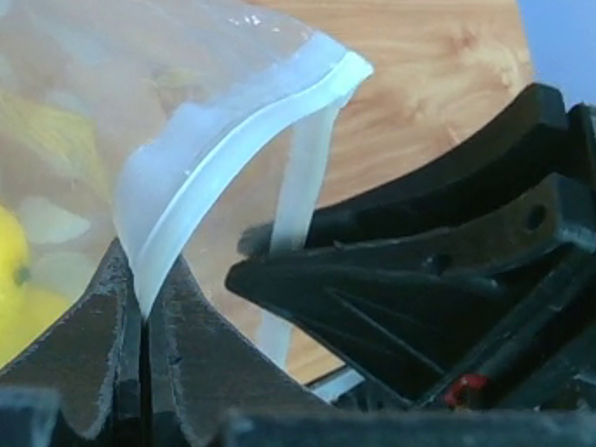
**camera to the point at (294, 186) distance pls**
~26.5 cm

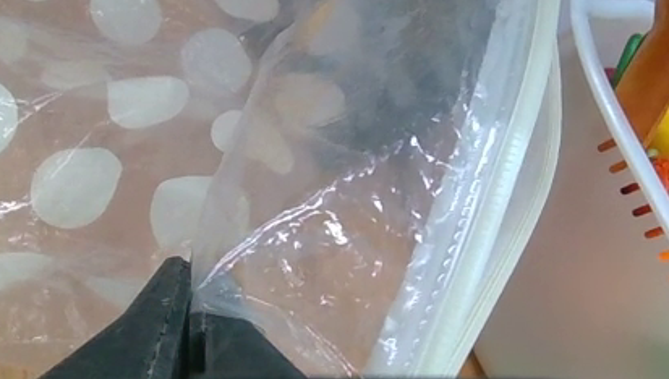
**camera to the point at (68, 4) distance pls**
~28.2 cm

